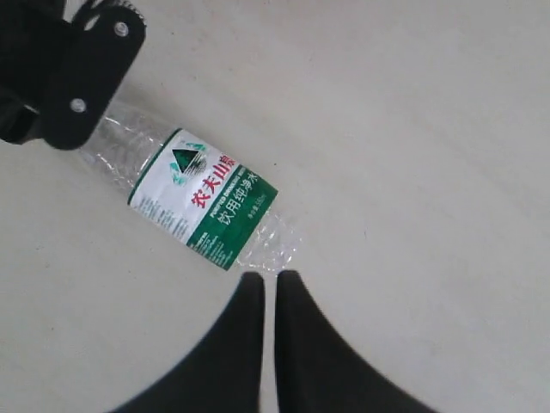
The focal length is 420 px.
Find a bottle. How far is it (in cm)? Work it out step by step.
Pixel: (176, 180)
Endpoints: (168, 230), (220, 152)
Apparent size = √((220 − 168)² + (230 − 152)²) = 94 px
True size ≈ 7.1 cm
Distance from the camera = focal length × true size ÷ apparent size = 420 × 7.1 ÷ 94 = 31.7 cm
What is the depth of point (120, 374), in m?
0.349
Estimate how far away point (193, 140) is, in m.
0.323
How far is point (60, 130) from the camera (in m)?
0.201
